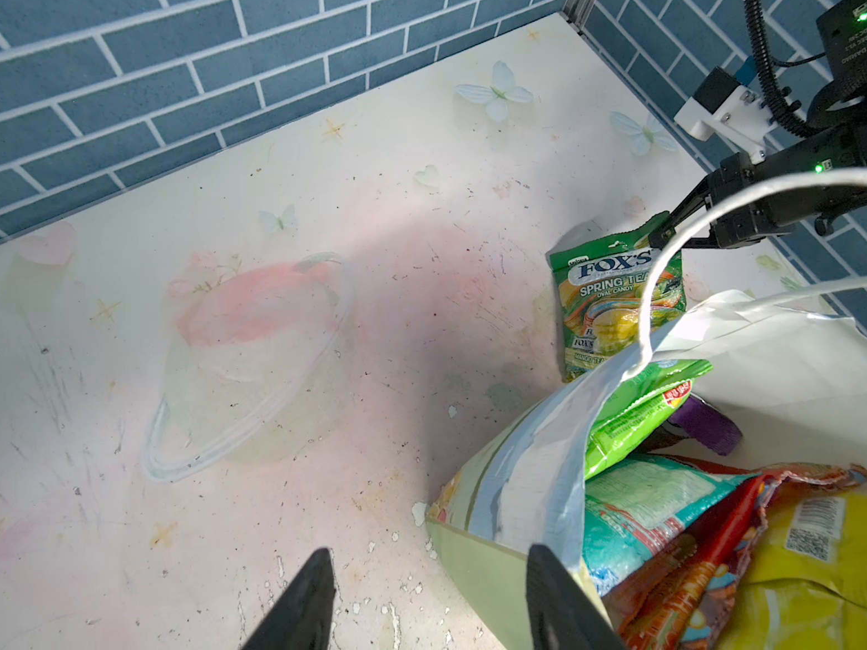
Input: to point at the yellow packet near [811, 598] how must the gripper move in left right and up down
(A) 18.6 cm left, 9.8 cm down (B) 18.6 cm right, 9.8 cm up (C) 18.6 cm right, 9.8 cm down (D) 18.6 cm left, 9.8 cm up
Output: C
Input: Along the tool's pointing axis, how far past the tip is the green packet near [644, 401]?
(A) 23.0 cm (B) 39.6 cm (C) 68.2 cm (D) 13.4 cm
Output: D
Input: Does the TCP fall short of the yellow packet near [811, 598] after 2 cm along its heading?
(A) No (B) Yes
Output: B
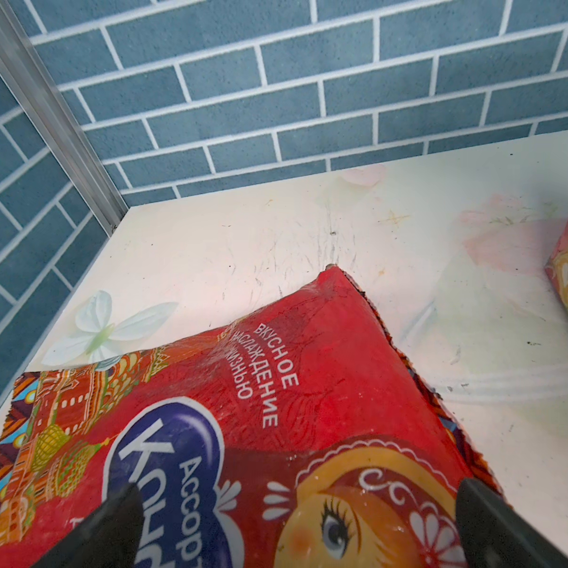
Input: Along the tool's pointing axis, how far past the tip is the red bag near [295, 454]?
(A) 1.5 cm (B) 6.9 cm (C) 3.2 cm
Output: A
